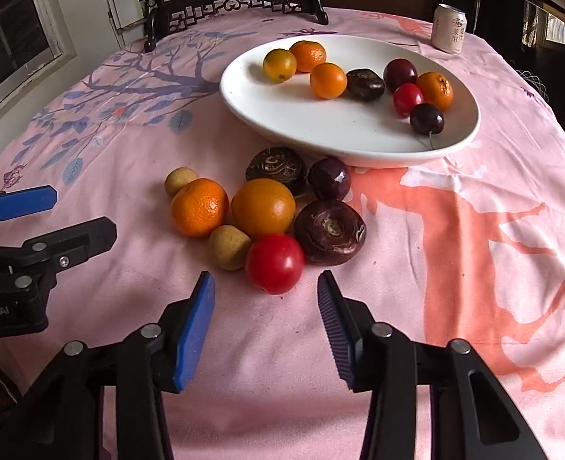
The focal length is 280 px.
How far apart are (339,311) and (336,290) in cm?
1.1

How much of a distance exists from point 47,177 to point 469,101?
455 millimetres

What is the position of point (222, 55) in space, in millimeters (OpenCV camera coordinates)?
(-88, -259, 345)

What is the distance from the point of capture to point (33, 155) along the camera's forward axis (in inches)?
10.08

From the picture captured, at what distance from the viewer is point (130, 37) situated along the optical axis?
1087mm

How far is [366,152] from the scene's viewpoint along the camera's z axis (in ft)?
0.521

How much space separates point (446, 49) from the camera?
0.355m

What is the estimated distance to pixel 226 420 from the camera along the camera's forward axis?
0.109m

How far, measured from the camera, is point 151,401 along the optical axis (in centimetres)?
5.0

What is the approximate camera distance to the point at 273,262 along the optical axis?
0.134 metres

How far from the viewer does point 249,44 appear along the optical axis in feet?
1.170

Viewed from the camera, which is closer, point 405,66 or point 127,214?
point 127,214

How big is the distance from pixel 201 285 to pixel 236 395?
0.062m

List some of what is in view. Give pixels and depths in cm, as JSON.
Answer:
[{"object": "red tomato", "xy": [275, 263], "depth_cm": 13.4}, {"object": "white oval plate", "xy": [297, 126], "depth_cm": 22.1}, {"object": "drink can", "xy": [450, 28], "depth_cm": 31.8}, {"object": "plum", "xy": [329, 178], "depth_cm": 16.4}]

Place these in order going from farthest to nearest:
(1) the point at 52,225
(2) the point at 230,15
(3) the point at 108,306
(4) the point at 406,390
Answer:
(2) the point at 230,15 → (1) the point at 52,225 → (3) the point at 108,306 → (4) the point at 406,390

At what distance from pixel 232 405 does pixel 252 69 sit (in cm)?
30.5

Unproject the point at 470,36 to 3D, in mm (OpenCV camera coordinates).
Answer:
(482, -460, 435)
